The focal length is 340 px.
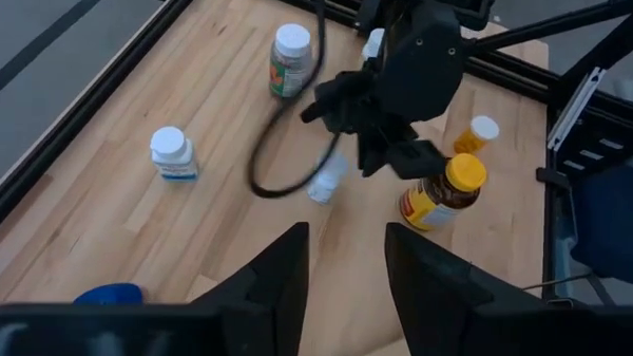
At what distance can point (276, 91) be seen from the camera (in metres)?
0.562

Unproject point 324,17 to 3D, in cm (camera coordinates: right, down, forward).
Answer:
(1.6, -31.6, 67.3)

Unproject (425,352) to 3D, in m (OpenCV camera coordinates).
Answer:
(0.025, 0.040, 0.076)

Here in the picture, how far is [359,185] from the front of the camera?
0.531 m

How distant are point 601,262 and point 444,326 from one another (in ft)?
3.835

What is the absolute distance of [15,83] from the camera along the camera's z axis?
4.894ft

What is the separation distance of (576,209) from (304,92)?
0.886m

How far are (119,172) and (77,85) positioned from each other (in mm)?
1381

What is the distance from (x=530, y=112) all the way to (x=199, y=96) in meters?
0.619

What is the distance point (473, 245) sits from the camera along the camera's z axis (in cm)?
51.5

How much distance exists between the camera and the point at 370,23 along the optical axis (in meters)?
0.657

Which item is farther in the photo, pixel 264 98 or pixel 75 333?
pixel 264 98

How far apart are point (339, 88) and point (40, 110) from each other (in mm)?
1649

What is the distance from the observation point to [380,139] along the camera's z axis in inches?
13.95

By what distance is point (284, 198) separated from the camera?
50.2 cm

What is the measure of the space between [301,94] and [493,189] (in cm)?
36.0

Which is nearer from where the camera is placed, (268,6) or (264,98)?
(264,98)

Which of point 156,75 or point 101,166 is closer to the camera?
point 101,166

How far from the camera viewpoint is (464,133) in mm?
563

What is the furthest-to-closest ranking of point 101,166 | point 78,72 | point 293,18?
point 78,72, point 293,18, point 101,166

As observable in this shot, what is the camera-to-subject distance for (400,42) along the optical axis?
24.6 centimetres

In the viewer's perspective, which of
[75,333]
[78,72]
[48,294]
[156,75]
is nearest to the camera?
[75,333]

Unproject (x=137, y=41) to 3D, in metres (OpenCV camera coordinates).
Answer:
(-0.298, -0.227, 0.570)
